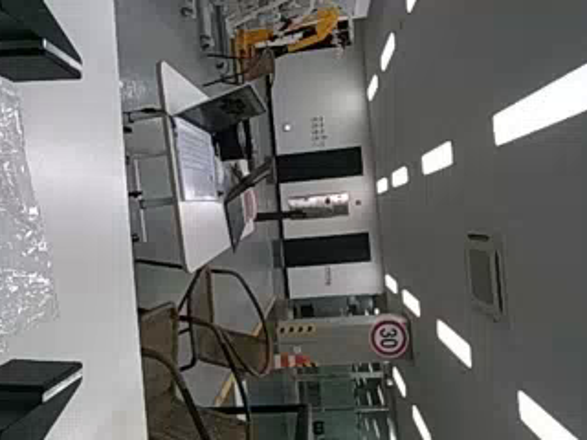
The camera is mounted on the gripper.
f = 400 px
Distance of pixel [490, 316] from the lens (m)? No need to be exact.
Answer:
Around 3.95 m
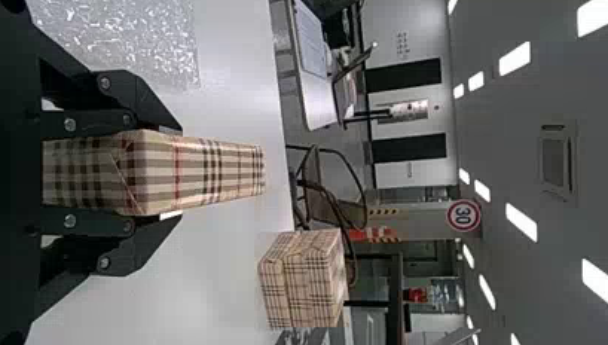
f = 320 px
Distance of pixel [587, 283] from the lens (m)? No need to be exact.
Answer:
Around 3.05 m
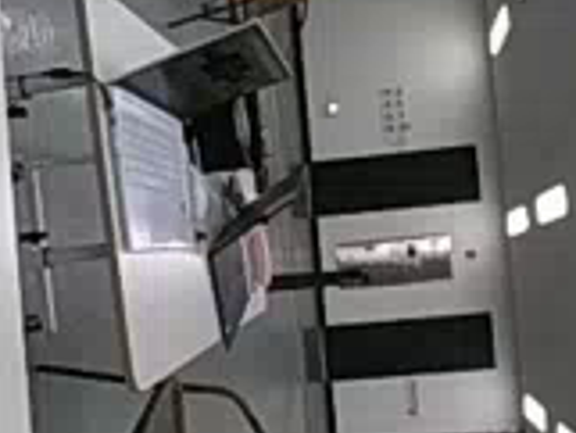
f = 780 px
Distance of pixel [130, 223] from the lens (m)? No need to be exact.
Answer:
Around 1.13 m
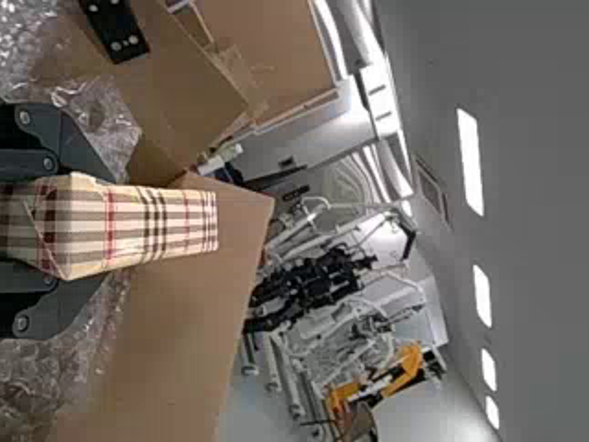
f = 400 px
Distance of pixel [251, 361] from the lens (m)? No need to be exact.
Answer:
Around 3.40 m
